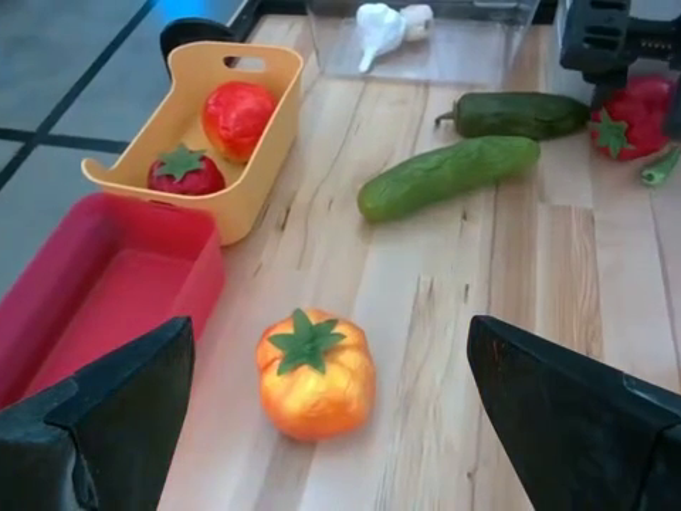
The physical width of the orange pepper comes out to 7 cm.
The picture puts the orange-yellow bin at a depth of 48 cm.
